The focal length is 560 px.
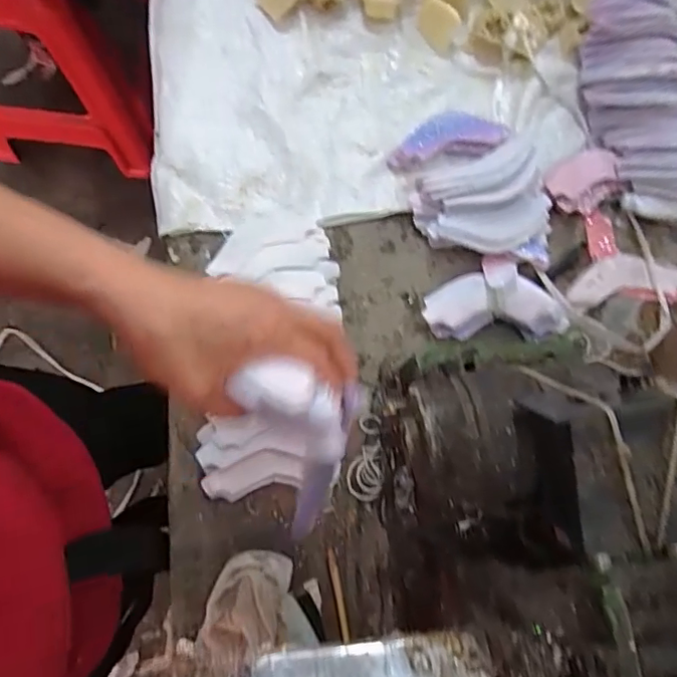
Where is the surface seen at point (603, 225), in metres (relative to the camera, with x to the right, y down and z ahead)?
(0.274, -0.117, 0.590)

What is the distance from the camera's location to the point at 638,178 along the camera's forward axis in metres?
0.57

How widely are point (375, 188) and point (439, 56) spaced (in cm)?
17.6

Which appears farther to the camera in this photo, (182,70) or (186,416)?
(182,70)

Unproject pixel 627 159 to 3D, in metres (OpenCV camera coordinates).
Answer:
(0.292, -0.182, 0.577)

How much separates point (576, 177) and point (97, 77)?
861 millimetres

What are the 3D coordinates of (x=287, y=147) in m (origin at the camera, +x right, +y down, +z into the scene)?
(-0.052, -0.197, 0.576)

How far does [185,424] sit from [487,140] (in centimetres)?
41.7

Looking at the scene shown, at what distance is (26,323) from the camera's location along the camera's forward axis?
1243 millimetres

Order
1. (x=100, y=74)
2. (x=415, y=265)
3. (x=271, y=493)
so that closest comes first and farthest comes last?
(x=271, y=493)
(x=415, y=265)
(x=100, y=74)

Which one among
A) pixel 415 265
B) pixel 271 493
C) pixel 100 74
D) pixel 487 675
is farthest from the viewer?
pixel 100 74

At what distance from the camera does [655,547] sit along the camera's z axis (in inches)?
12.81

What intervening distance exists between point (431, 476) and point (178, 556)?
0.24 metres

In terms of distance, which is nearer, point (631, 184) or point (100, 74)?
point (631, 184)

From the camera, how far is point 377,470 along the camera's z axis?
0.51 meters

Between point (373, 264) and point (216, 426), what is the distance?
0.723 feet

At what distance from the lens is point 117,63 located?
38.77 inches

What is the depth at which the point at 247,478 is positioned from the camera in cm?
50.4

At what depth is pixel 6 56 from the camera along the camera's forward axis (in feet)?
4.30

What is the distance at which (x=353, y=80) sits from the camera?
1.990 ft

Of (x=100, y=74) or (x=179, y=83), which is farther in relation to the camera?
(x=100, y=74)

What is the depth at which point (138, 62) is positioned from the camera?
99.8 centimetres

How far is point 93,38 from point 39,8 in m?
0.09
